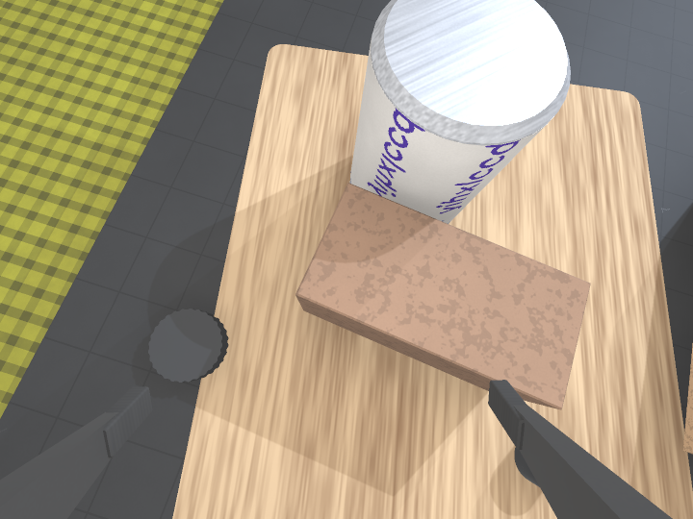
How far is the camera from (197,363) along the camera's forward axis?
0.591 feet

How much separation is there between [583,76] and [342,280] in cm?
26.2

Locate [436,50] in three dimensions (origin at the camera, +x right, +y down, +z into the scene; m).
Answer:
(0.031, -0.073, 0.119)

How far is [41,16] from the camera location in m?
0.986

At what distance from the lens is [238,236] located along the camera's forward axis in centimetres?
21.1

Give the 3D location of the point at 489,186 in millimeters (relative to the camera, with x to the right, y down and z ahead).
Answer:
(96, -49, 231)

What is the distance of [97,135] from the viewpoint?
0.903m

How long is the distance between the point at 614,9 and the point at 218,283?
1.231 ft

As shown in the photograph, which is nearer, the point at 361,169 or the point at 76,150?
the point at 361,169

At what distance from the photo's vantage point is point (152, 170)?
219 millimetres

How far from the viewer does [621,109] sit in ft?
0.836

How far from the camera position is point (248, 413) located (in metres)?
0.187

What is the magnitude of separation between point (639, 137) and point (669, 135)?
0.080 ft

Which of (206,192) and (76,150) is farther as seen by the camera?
(76,150)

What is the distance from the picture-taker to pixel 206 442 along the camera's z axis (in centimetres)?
18.2

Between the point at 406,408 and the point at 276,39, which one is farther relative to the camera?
the point at 276,39

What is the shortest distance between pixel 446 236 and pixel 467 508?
147 mm
